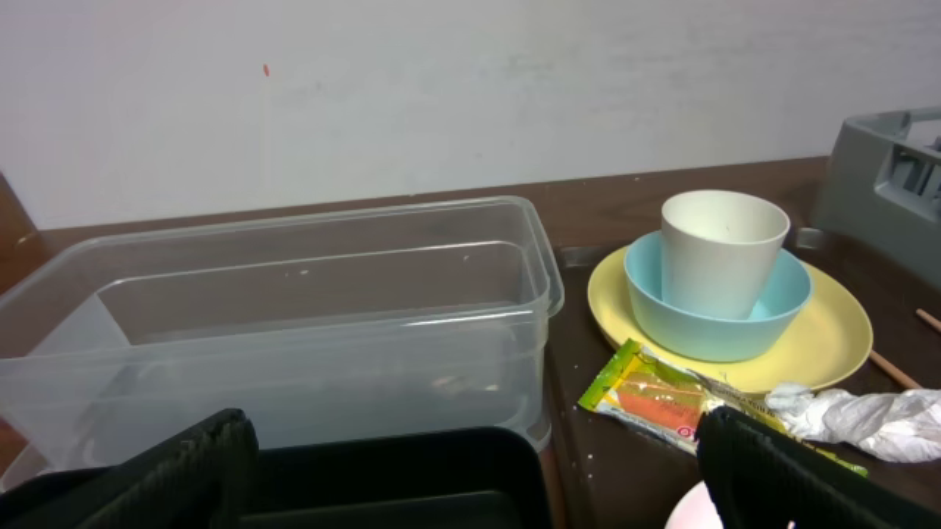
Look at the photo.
Input: gripper to the yellow plate near (x=821, y=347): go left or go right? Format: JSON
Output: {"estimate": "right"}
Input: Could you tell me how far to the left or right the light blue bowl near (x=707, y=338) is from the fingers, in metres? Format: JSON Use signs: + is right.
Output: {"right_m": 0.148}
Input: Please estimate how far the white tissue near (x=887, y=423) lies ahead of the gripper tips along its pointing axis. Report lengths in metres. Format: JSON
Output: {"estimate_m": 0.110}
Input: The white cup near (x=724, y=227): still ahead of the fingertips after they advance 0.1 m in the direction they face? Format: JSON
Output: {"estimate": true}
